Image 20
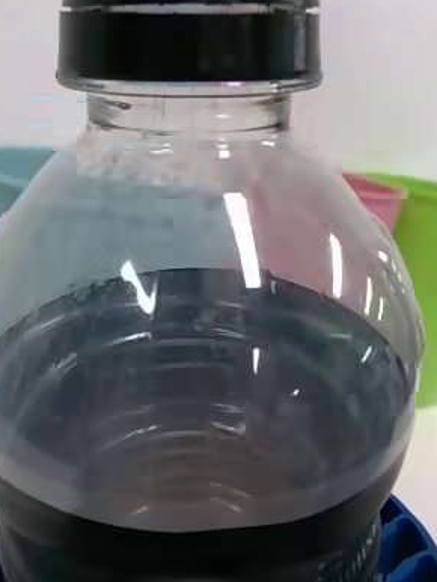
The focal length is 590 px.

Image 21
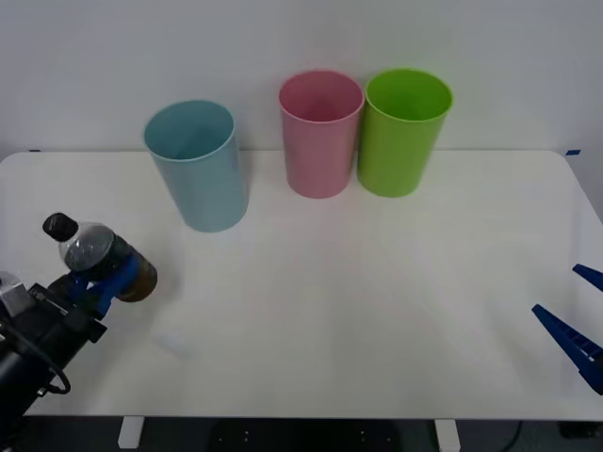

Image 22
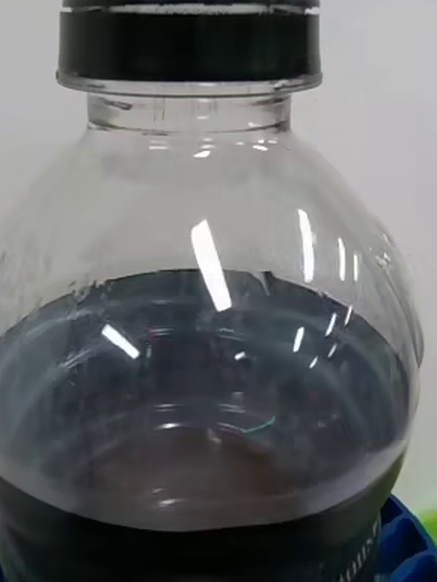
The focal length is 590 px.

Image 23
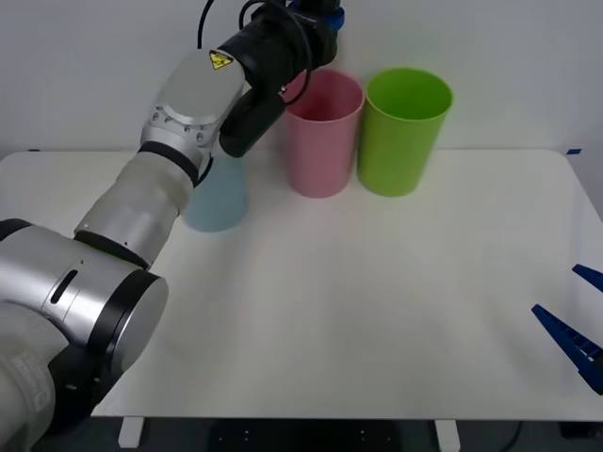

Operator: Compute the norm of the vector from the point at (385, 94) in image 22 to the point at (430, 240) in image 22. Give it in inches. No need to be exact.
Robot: 3
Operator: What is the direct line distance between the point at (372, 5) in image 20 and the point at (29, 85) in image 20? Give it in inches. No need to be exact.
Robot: 14
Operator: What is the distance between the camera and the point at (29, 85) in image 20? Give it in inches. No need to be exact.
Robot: 19
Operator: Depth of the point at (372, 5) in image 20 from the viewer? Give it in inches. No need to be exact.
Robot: 24
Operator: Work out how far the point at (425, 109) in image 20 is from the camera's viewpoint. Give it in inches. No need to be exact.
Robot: 27
